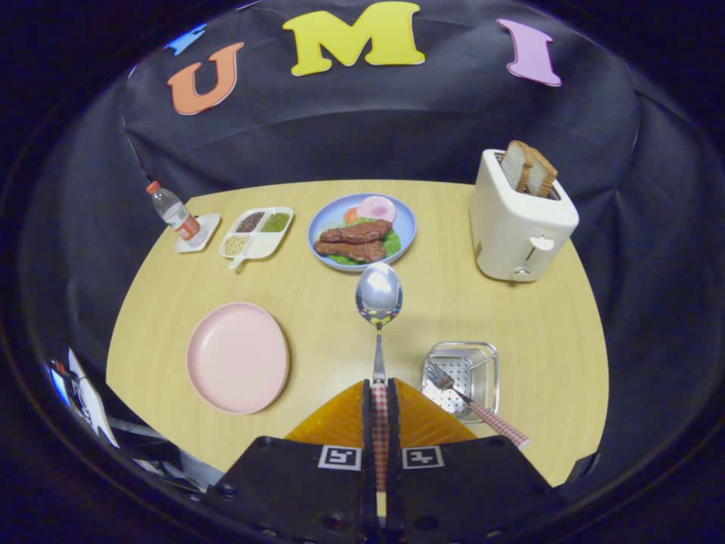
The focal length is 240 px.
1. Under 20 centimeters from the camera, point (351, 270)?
Nope
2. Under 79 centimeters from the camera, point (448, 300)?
Yep
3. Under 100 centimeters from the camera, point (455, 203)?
Yep
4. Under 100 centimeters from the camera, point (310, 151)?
Yep
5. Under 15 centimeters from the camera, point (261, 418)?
Nope
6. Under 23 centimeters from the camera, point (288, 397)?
Nope
